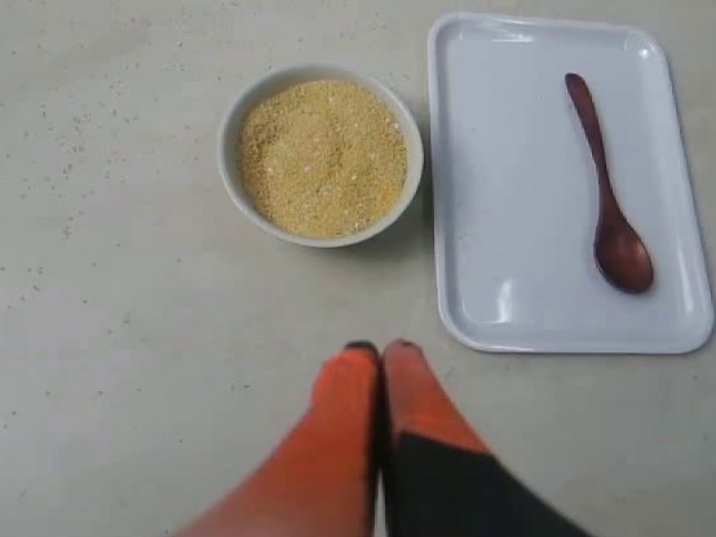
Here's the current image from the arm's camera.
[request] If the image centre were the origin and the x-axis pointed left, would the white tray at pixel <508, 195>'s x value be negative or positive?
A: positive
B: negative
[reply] B
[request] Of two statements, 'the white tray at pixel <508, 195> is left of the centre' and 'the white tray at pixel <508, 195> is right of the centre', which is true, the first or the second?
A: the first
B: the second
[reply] B
